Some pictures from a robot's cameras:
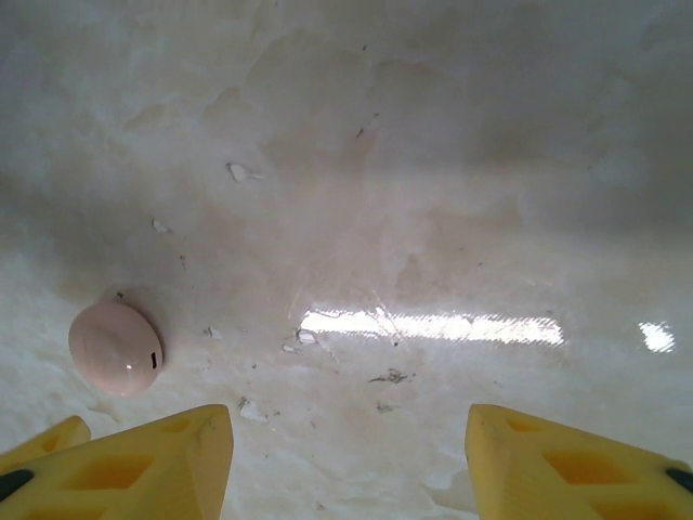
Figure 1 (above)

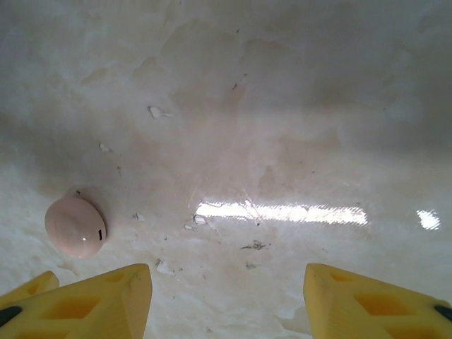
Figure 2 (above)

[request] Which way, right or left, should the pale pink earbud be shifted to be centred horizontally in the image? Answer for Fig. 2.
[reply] right
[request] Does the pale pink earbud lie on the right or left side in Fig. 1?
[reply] left
